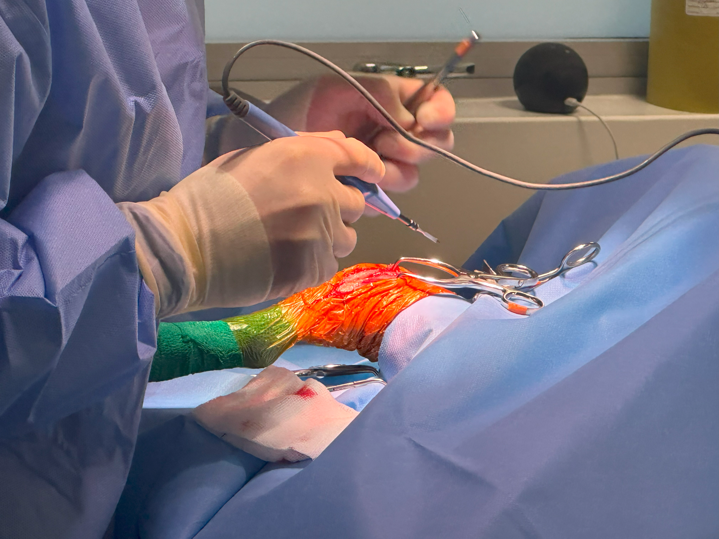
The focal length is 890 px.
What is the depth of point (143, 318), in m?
0.56
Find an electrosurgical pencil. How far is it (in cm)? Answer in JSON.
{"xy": [284, 131], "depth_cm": 59.6}
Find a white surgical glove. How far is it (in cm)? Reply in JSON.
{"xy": [253, 224], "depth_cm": 60.8}
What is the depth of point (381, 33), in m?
0.59
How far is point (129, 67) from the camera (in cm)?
56.1
